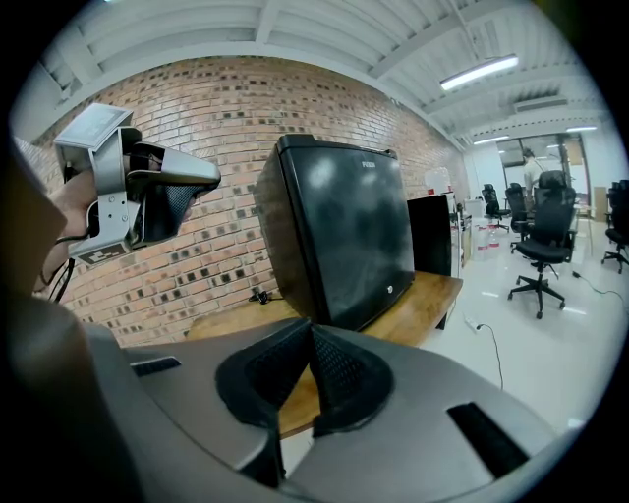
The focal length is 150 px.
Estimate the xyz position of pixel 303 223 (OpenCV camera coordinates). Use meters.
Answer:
(-0.014, -0.041, 0.278)

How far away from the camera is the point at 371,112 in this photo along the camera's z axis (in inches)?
45.46

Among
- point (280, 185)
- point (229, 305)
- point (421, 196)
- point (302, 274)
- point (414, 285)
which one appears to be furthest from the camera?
point (421, 196)

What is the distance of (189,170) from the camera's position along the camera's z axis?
12.5 centimetres

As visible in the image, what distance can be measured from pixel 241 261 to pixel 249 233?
0.520ft

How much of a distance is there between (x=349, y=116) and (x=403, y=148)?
0.841 m

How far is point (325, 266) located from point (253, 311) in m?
0.481

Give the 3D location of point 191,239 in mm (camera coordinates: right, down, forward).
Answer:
(-600, -30, 633)

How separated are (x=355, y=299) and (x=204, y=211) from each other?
77.7 cm

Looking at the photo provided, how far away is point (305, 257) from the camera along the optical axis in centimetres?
30.8

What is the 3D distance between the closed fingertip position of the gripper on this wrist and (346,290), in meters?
0.235

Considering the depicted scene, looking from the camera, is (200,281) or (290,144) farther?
(200,281)

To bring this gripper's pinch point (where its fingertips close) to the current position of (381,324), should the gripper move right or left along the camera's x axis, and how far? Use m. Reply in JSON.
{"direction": "right", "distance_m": 0.209}

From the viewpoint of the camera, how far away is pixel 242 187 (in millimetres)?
730

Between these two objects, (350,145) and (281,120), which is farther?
(281,120)

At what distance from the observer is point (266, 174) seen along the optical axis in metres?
0.362

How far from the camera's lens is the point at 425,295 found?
42.3 cm

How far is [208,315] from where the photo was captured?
608 mm

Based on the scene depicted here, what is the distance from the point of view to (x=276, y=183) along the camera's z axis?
0.320 m

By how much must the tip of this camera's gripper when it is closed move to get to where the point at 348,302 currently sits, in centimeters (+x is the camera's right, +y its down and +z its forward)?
(9.4, 7.8, 21.7)

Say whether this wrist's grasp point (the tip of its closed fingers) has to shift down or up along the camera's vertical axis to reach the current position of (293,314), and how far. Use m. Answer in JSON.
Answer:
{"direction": "down", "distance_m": 0.206}

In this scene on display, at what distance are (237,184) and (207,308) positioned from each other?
27.28 inches

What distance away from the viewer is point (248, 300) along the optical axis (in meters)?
0.775

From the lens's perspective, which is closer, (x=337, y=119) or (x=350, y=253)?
(x=350, y=253)

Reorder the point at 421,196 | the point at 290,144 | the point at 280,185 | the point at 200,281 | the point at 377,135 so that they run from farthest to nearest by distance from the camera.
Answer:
the point at 421,196
the point at 377,135
the point at 200,281
the point at 280,185
the point at 290,144

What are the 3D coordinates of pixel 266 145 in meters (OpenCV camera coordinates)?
(-0.257, -0.587, 0.767)

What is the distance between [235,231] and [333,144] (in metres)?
0.644
